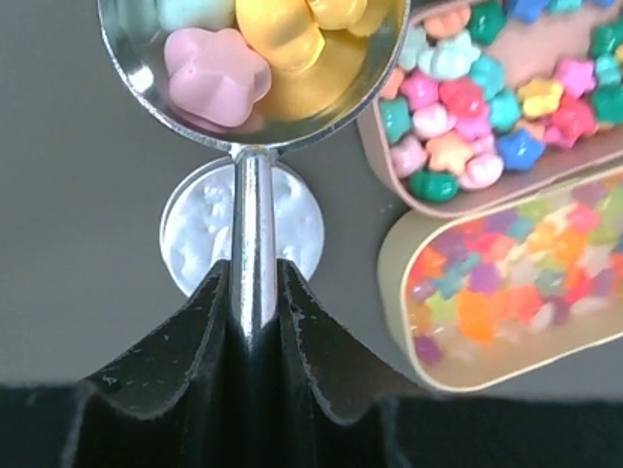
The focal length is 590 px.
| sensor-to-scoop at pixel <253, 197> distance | 4.5 in |
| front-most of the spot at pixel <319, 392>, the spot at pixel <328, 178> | The spot at pixel <319, 392> |
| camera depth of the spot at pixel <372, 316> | 14.0 in |
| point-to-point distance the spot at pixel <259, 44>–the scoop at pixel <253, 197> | 1.2 in |
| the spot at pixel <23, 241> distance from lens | 11.3 in |
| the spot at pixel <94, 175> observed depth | 11.2 in |
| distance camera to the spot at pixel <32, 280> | 11.6 in |
